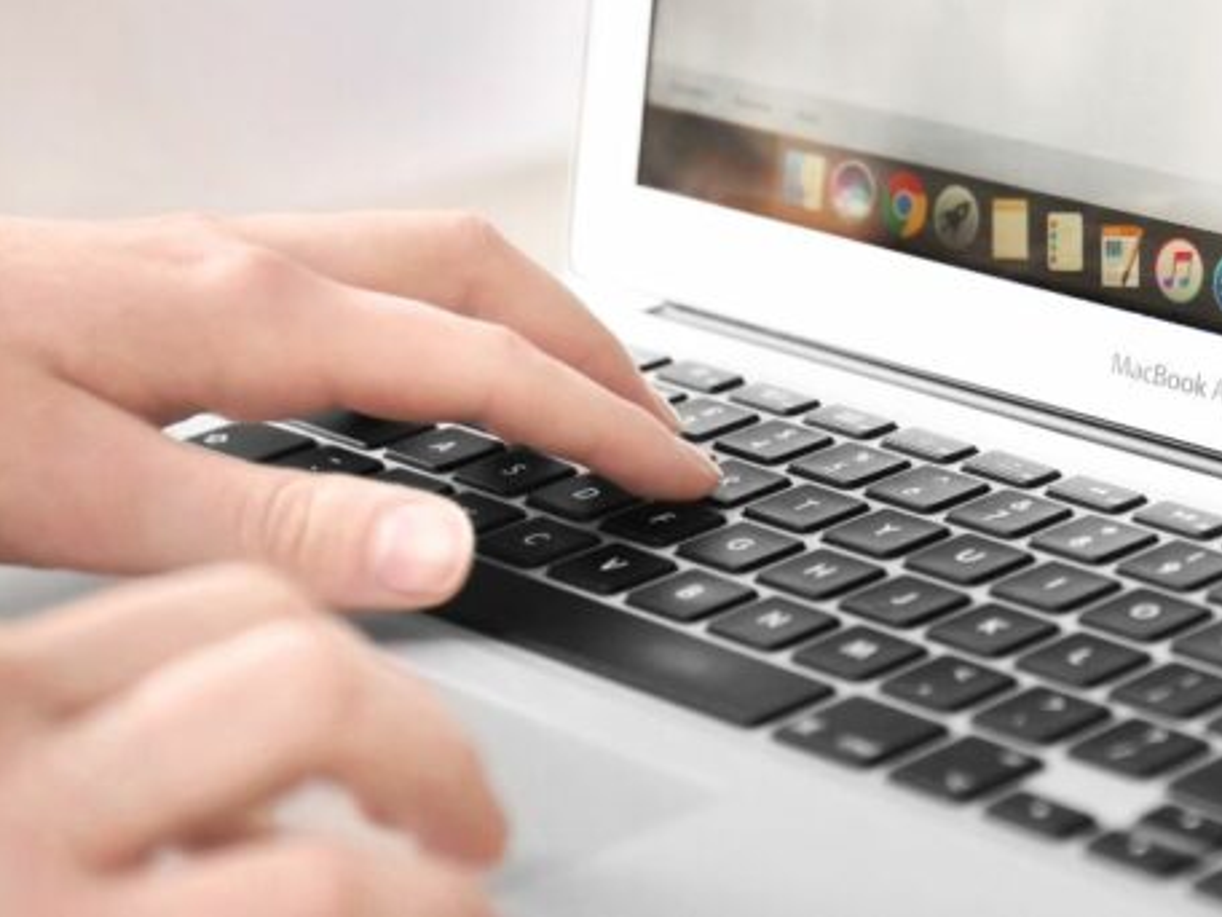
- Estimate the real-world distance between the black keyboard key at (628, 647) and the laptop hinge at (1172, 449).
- About 11.8 centimetres apart.
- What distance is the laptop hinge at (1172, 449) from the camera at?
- The camera is 68.6 centimetres from the laptop hinge at (1172, 449).
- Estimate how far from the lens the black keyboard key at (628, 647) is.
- Looks like 60.4 centimetres.
